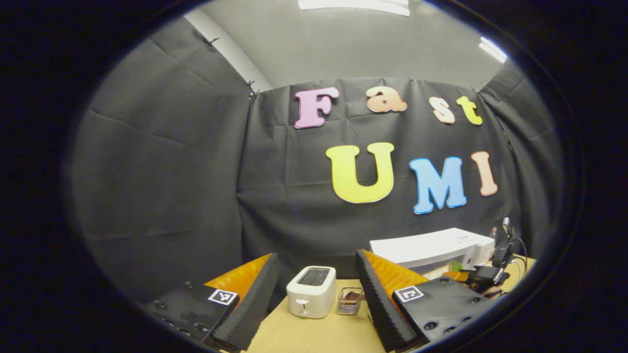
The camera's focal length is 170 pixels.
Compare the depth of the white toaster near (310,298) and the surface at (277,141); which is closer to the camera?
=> white toaster near (310,298)
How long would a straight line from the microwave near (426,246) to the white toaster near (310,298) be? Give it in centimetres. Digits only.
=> 43.5
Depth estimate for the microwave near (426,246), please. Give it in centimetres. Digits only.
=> 42.9
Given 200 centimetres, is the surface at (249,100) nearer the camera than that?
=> Yes
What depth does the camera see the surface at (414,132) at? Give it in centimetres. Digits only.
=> 80.5
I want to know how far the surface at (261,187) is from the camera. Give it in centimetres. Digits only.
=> 84.0
